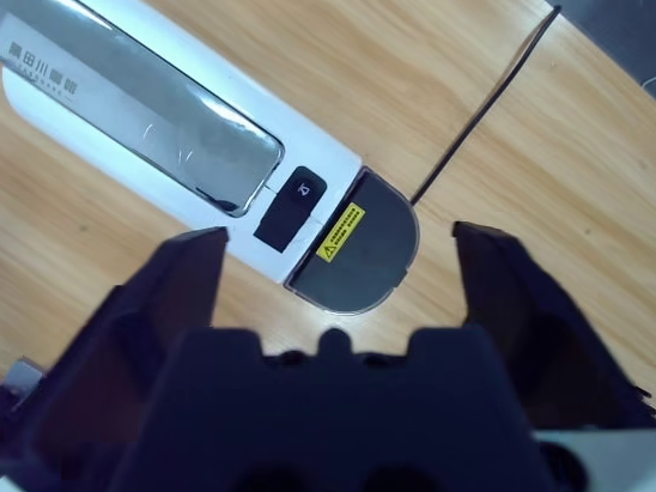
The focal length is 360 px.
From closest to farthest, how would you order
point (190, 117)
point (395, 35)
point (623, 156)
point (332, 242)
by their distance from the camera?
point (190, 117)
point (332, 242)
point (395, 35)
point (623, 156)

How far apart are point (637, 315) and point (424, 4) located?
0.475 metres

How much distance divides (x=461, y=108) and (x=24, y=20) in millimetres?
390

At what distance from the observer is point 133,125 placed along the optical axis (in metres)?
0.189

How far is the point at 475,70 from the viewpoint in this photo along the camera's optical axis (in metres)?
0.407

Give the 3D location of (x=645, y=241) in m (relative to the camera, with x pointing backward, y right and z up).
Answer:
(-0.441, 0.410, 0.006)

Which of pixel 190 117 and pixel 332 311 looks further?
pixel 332 311

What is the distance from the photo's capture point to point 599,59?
0.413m

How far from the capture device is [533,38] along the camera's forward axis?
1.332ft

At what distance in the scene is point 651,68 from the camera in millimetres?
1162

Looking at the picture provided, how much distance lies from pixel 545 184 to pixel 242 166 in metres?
0.391

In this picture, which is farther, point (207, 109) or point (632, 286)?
point (632, 286)

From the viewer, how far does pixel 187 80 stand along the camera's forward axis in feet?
0.633

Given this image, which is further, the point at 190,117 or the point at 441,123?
the point at 441,123

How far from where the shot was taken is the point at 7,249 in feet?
1.318

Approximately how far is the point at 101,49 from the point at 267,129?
94 millimetres

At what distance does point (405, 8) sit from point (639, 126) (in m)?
0.324

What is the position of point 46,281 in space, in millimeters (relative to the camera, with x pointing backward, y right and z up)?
(-408, -318, -41)

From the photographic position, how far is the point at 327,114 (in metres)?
0.405

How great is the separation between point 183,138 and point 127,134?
3.0 cm

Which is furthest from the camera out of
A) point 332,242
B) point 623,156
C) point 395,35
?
point 623,156

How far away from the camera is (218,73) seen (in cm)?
20.0

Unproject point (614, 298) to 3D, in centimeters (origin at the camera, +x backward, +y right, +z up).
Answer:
(-44.7, 37.2, -6.9)
